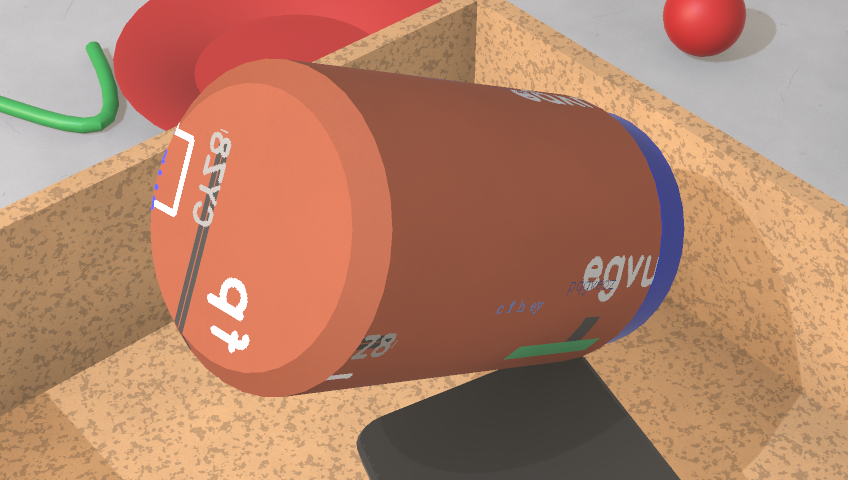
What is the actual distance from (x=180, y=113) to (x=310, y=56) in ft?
0.232

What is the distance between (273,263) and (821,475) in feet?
0.704

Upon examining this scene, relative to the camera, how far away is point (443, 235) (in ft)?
1.051

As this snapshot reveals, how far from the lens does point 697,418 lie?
0.467 meters

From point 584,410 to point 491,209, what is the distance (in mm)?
89

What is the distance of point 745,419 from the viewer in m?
0.467

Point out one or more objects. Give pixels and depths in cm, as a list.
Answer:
- jar (404, 227): 31.0 cm

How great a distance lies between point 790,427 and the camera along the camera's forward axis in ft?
1.525

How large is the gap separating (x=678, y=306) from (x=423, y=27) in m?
0.132

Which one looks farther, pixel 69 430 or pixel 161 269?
pixel 69 430

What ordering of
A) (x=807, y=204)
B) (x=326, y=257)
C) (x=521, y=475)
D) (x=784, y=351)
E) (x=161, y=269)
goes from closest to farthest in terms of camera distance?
(x=326, y=257)
(x=161, y=269)
(x=521, y=475)
(x=807, y=204)
(x=784, y=351)

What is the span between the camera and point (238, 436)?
0.461 m

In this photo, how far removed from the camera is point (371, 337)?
31.4 centimetres

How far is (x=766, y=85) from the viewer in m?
0.609

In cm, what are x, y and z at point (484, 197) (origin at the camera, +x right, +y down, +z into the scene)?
(1.4, -1.0, 33.3)

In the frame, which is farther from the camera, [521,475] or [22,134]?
[22,134]

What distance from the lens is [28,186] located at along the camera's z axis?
1.829ft

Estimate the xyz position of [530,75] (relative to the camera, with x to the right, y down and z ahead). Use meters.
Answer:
(0.038, -0.059, 0.514)
